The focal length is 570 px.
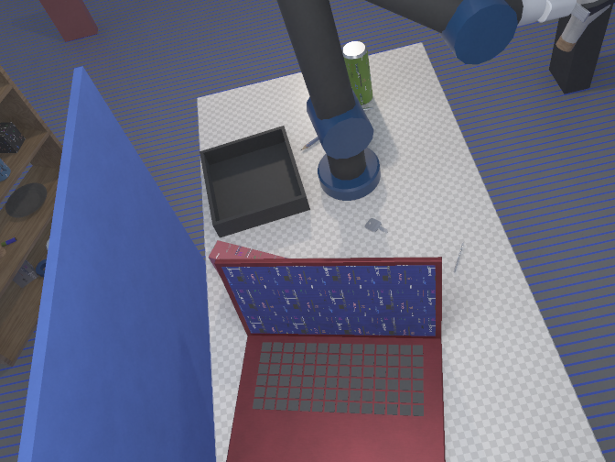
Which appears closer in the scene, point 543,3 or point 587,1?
point 543,3

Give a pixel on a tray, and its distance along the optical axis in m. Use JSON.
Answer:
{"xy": [253, 181], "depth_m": 1.177}

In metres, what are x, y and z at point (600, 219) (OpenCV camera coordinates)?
(0.972, -0.038, 1.890)

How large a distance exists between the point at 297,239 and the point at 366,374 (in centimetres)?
29.9

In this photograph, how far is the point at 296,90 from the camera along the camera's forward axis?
131.6 centimetres

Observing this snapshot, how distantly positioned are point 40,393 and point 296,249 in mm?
478

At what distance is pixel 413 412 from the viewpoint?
847 millimetres

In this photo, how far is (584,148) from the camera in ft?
6.776

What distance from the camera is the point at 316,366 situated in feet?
3.008

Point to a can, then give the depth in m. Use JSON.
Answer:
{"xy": [359, 71], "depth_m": 1.168}

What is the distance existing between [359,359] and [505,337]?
0.764 feet

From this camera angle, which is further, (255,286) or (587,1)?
(587,1)

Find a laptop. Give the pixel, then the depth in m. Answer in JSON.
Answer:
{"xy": [338, 359], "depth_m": 0.915}

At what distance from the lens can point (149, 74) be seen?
278.0cm

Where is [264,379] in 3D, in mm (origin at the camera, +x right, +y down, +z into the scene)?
(-68, 239, 919)

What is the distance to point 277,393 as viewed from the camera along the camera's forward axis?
903 millimetres

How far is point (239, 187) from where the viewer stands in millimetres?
1175

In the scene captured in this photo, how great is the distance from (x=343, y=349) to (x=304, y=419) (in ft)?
0.410

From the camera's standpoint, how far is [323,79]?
0.889m

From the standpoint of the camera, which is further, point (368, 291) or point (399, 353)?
point (399, 353)
